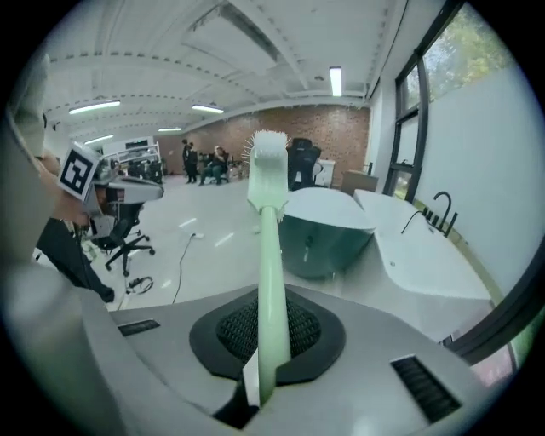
(1) For my depth test, please say which of the spot at (x=226, y=215) and the spot at (x=313, y=134) is the farther object. Tell me briefly.
Solution: The spot at (x=313, y=134).
(2) Which of these is closer to the viewer: the spot at (x=202, y=211) or the spot at (x=192, y=140)? Tell me briefly.
Solution: The closer one is the spot at (x=202, y=211).
(3) Distance to the spot at (x=218, y=111) exceeds distance to the spot at (x=174, y=215) by how much? Tell me briefly.
Solution: Something like 6.2ft.
(4) Tell me the distance from the viewpoint to the spot at (x=169, y=282). Tell me briefly.
Solution: The camera is 3.4ft from the spot at (x=169, y=282).
(5) How distant is the spot at (x=218, y=111) from the spot at (x=192, y=140)? Tell me briefly.
Solution: Around 12.8ft, point to point.
